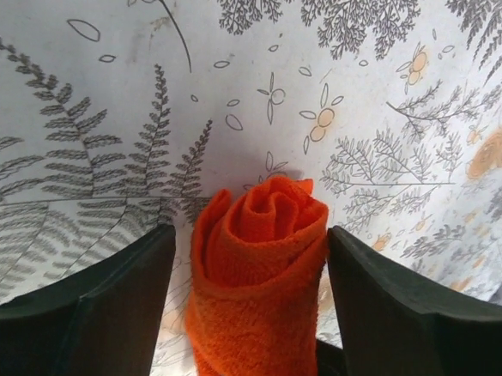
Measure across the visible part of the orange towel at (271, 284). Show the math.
Actual size ≈ 4.6 cm
Edge pixels: (192, 278), (317, 288)
Apparent size = √((317 − 192)² + (288 − 278)²) = 125 px
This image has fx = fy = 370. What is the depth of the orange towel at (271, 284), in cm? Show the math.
Depth = focal length × actual size ÷ apparent size = 370 × 4.6 ÷ 125 = 13.6 cm
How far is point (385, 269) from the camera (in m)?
0.098
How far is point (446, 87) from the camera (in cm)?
20.8
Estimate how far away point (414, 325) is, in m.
0.068
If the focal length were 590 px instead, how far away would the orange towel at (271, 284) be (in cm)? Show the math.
Depth = focal length × actual size ÷ apparent size = 590 × 4.6 ÷ 125 = 21.7 cm
